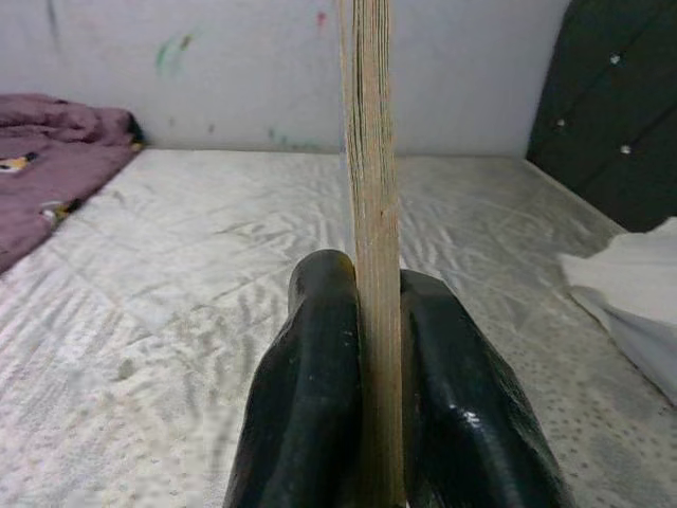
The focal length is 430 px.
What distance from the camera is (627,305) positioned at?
636 millimetres

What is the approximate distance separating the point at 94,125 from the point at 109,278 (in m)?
0.697

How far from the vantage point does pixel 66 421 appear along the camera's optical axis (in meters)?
0.500

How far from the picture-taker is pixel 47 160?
1.130 metres

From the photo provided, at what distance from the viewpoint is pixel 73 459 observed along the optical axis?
1.511 ft

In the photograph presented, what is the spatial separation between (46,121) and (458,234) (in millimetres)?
1191

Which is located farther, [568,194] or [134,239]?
[568,194]

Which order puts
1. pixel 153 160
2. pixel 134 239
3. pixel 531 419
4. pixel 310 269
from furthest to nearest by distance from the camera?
pixel 153 160
pixel 134 239
pixel 310 269
pixel 531 419

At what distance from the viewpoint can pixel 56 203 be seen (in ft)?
3.052

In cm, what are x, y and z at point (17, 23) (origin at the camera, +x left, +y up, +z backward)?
(89.2, 62.8, -118.7)

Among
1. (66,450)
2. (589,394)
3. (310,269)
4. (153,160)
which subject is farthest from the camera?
(153,160)

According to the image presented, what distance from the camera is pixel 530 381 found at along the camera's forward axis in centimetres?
59.8

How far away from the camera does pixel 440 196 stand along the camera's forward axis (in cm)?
114.4

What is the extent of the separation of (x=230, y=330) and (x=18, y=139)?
1035 mm

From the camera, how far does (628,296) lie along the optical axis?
643 millimetres

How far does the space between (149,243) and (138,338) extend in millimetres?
284

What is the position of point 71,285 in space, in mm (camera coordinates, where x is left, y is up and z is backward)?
(459, -57, -727)

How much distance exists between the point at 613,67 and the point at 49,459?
133.8cm

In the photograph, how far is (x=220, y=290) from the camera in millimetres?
734

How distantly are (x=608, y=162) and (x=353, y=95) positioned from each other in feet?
3.957

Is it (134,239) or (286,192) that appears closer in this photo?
(134,239)

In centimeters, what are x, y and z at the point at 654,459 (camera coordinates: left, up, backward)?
(-36.8, -24.4, -50.2)

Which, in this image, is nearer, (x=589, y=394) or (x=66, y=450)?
(x=66, y=450)
